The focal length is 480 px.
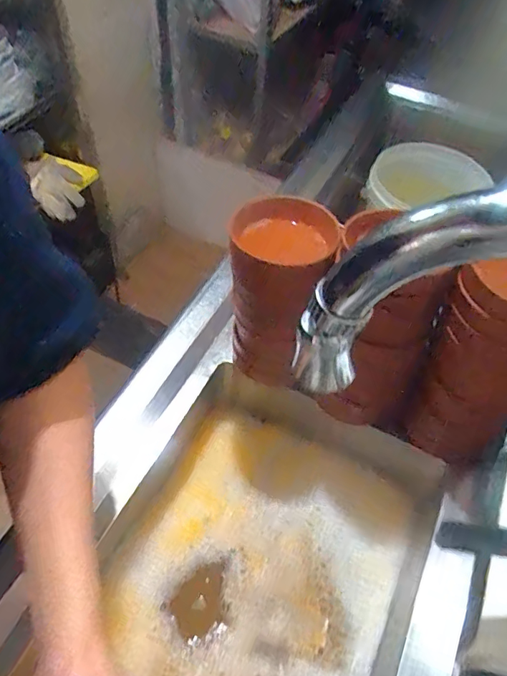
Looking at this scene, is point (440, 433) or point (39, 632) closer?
point (39, 632)

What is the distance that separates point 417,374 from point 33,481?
379 mm

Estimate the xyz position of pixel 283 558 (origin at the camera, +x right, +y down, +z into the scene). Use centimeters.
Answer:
(4.0, 29.9, 65.2)

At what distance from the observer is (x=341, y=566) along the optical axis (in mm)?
649

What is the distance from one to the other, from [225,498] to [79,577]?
0.369 m

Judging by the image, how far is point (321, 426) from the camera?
0.739m

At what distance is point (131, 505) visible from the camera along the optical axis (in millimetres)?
659

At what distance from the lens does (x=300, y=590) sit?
2.067ft

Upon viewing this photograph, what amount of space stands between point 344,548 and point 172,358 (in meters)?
0.355

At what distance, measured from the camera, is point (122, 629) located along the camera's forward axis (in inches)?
23.03

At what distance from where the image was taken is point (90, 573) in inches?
13.25

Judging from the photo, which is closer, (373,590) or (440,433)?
(440,433)

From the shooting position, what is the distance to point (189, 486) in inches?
26.70

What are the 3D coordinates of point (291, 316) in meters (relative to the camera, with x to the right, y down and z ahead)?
(0.040, -0.022, 0.509)

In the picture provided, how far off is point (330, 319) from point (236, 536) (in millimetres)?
554

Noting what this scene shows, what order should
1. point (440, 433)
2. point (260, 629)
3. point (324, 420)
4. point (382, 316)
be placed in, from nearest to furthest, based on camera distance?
point (382, 316), point (440, 433), point (260, 629), point (324, 420)

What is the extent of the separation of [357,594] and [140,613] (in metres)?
0.277

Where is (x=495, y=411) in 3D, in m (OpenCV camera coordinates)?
(0.250, 0.076, 0.497)

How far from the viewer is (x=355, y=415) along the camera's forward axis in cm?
59.1

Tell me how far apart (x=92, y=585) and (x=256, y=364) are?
325mm

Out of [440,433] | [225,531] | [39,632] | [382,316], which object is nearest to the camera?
[39,632]

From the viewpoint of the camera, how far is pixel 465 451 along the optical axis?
54.5 centimetres

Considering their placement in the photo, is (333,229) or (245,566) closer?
(333,229)
